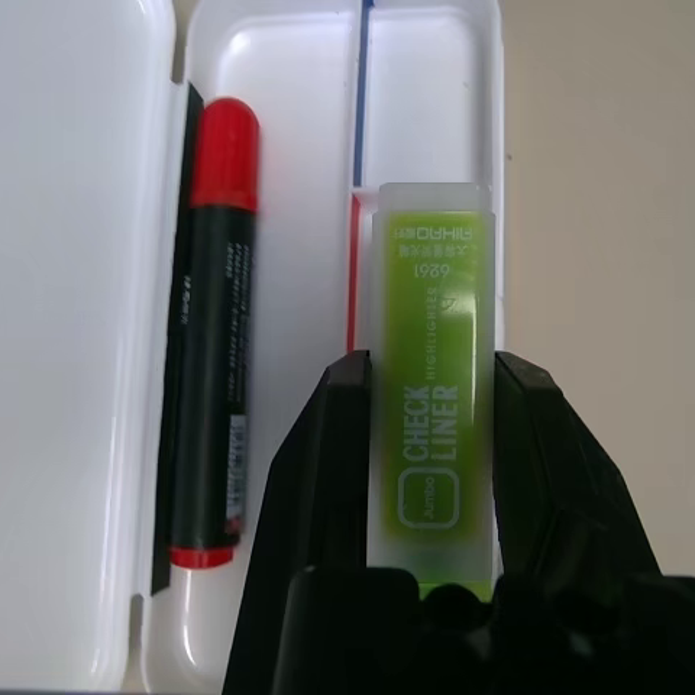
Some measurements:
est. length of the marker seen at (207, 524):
12.5 cm
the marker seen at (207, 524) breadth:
1.6 cm
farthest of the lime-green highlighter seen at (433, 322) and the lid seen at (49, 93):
the lid
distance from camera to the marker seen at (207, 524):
14.2 cm
